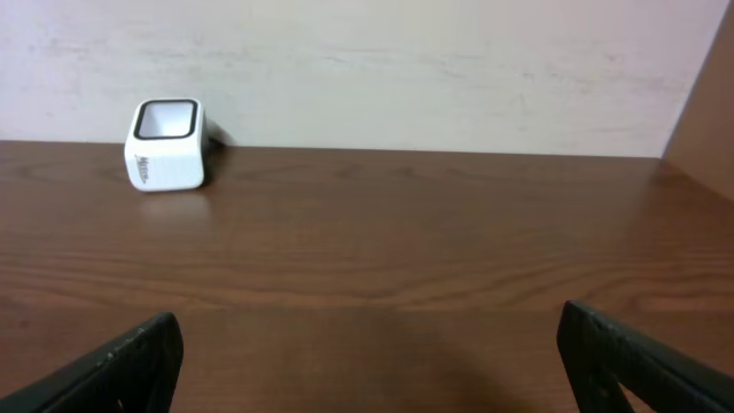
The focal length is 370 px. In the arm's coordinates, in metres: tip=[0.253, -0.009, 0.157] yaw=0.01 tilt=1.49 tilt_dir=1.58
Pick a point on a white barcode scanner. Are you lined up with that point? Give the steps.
White barcode scanner: at (166, 142)
Going straight down, the gripper lands: below the picture
Error right in the picture ≈ -0.241 m
Error up in the picture ≈ 0.362 m
Picture right, in the arm's axes = (cos(yaw), sin(yaw)) = (cos(0.01), sin(0.01)) = (1.000, 0.010)
Picture up, in the arm's axes = (-sin(yaw), cos(yaw)) = (-0.010, 1.000)
Move = error right * picture right + error up * picture up = -0.241 * (1.000, 0.010) + 0.362 * (-0.010, 1.000) = (-0.245, 0.360) m
Goal = tip + move = (0.253, -0.009) + (-0.245, 0.360) = (0.008, 0.351) m
Distance to move = sqrt((-0.245)^2 + 0.360^2) = 0.435 m
Lined up (within 0.02 m)? 0.435 >= 0.02, so no
